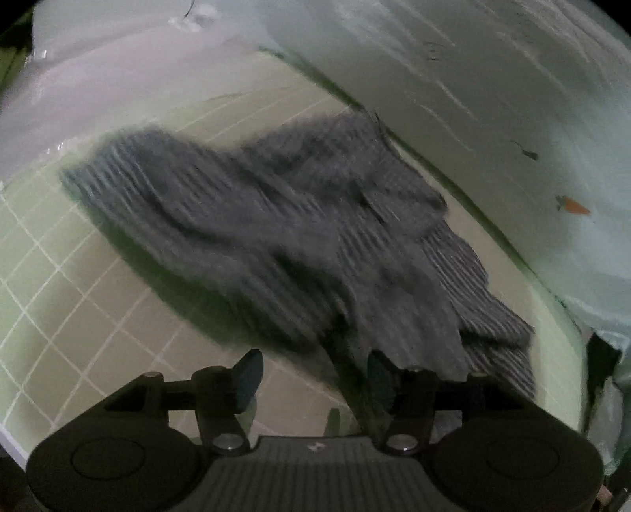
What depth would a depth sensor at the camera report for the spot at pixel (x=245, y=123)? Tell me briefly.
Roughly 32.3 centimetres.
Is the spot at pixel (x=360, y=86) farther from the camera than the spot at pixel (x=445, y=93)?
yes
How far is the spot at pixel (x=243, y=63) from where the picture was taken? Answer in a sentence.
I'd estimate 39.3 centimetres.
